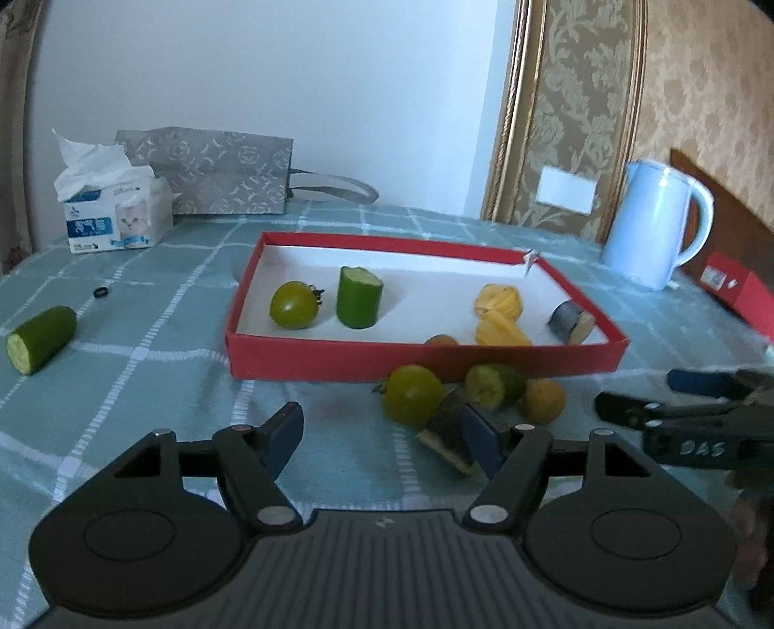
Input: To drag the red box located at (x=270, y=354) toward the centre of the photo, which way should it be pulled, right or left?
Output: right
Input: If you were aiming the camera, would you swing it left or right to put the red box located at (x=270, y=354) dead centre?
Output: left
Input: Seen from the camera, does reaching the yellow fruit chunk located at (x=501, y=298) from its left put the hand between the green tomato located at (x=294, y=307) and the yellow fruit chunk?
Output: yes
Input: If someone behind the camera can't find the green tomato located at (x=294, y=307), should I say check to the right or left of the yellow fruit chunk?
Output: left
